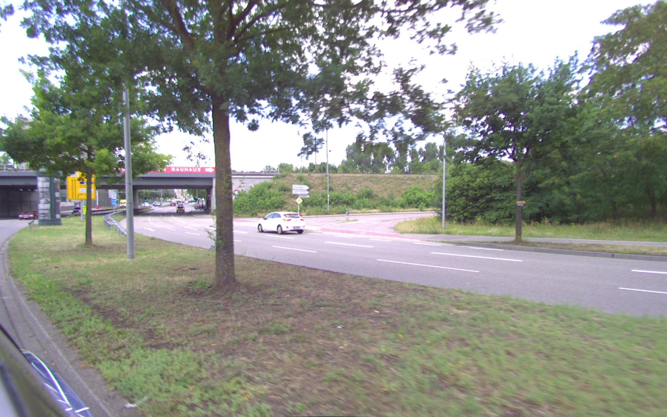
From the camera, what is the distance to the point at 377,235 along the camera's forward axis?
26.2 m

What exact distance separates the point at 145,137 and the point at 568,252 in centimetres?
1712

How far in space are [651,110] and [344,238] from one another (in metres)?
18.4

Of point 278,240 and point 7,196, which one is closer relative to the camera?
point 278,240

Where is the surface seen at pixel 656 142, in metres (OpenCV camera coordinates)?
(15.23, -2.94, 16.10)

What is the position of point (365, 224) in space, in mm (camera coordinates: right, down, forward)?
(4056, 1806, 37828)

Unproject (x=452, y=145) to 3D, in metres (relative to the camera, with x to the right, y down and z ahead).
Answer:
(1.71, -0.83, 4.77)

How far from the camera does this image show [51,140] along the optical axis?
11768 millimetres

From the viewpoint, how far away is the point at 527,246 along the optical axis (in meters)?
15.1

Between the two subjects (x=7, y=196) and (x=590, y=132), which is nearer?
(x=590, y=132)

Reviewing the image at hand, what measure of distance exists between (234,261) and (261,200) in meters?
42.3

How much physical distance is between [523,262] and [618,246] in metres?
6.16

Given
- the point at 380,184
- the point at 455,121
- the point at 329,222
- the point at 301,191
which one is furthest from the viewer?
the point at 380,184

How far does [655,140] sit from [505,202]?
10.1 m

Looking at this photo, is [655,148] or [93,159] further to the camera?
[655,148]

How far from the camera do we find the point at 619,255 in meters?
12.2

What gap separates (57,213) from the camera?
29187mm

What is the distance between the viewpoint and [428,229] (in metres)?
26.8

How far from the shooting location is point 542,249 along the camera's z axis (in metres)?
14.3

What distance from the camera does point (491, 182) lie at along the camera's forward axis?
25858mm

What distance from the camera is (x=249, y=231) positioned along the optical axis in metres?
29.7

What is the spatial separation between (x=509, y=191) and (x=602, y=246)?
13143mm

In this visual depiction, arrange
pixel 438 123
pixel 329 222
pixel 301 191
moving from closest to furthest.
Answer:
pixel 438 123 → pixel 329 222 → pixel 301 191
